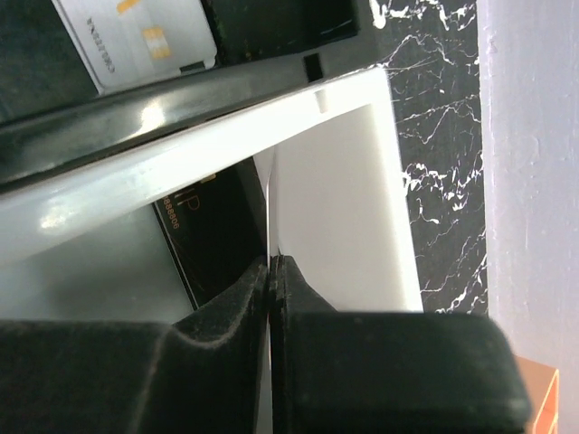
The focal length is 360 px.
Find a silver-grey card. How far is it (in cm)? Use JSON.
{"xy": [135, 40], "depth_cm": 13.5}
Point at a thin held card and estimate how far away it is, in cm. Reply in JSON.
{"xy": [269, 226], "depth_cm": 17.2}
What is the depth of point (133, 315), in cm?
14.7
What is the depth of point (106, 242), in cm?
13.7
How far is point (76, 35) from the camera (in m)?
0.122
